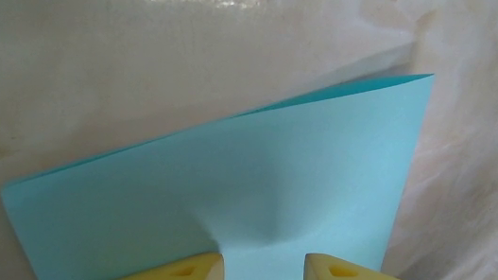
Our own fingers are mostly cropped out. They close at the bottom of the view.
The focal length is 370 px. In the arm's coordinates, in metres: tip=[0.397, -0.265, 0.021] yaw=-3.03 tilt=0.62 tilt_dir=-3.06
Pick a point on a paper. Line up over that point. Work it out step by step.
Paper: at (245, 180)
Spot straight below the gripper: (249, 259)
Offset right in the picture ≈ -0.001 m
Offset up in the picture ≈ 0.026 m
Picture right, in the arm's axes = (cos(yaw), sin(yaw)) = (cos(-3.03), sin(-3.03)) = (-0.994, -0.111)
Picture up, in the arm's axes = (-sin(yaw), cos(yaw)) = (0.111, -0.994)
Move = offset right × picture right + offset up × picture up = -0.001 × (-0.994, -0.111) + 0.026 × (0.111, -0.994) = (0.004, -0.026) m
Goal = tip + move = (0.397, -0.265) + (0.004, -0.026) = (0.401, -0.291) m
Length of the move = √(0.004² + (-0.026)²) = 0.026 m
Lined up already (within 0.02 m)? 0.026 ≥ 0.02, so no
